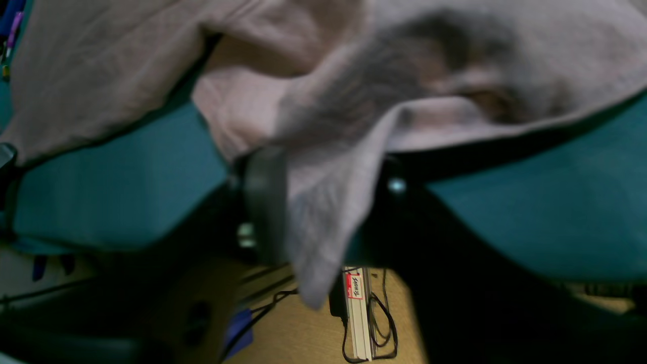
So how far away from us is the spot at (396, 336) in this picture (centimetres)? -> 82.1 centimetres
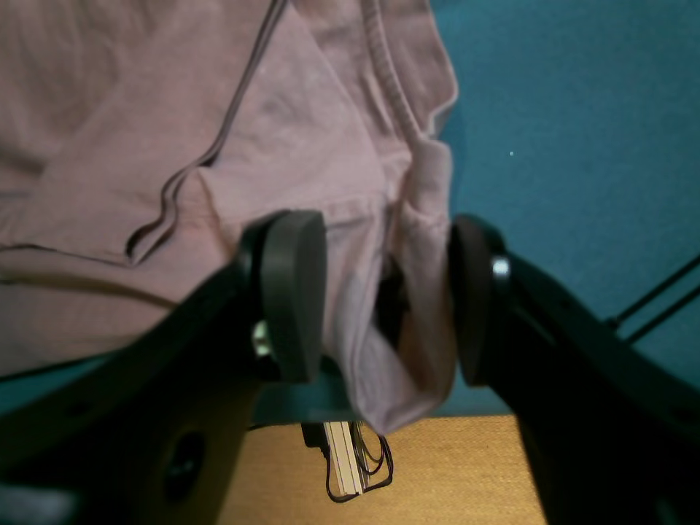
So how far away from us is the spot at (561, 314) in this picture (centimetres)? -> 6.9 centimetres
